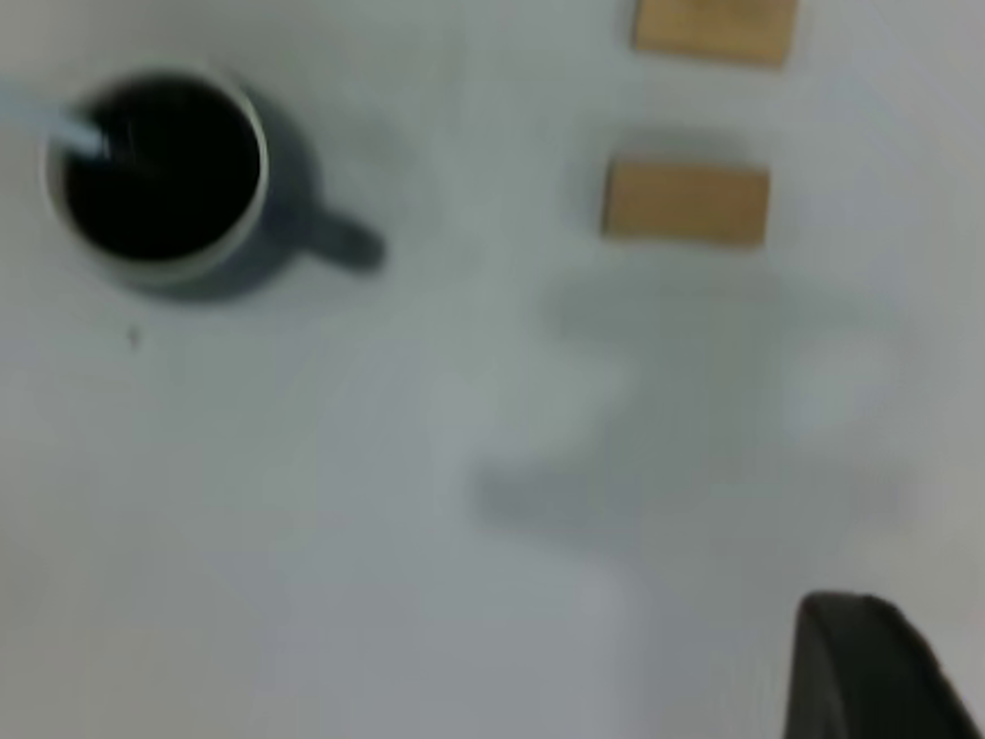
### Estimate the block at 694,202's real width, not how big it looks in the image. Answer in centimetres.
It measures about 2.7 cm.

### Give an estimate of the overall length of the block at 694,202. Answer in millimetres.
Looks like 59 mm.

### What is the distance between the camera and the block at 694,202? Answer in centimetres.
It's about 51.8 cm away.

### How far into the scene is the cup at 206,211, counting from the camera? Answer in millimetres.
Approximately 543 mm.

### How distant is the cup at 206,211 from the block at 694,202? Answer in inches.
That's roughly 7.4 in.

